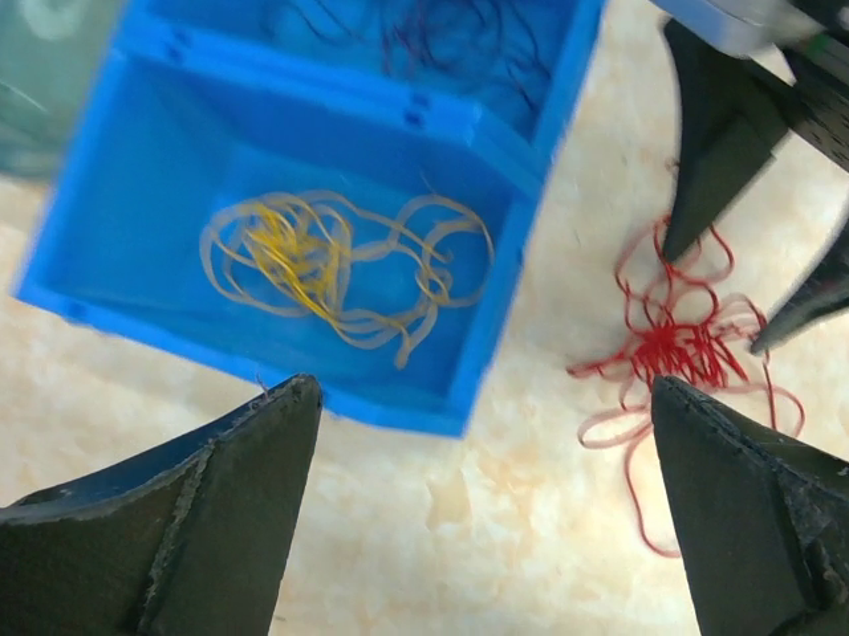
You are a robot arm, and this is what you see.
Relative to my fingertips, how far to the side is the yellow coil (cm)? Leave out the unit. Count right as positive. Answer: -11.5
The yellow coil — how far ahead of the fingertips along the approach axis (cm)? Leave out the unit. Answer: 17.9
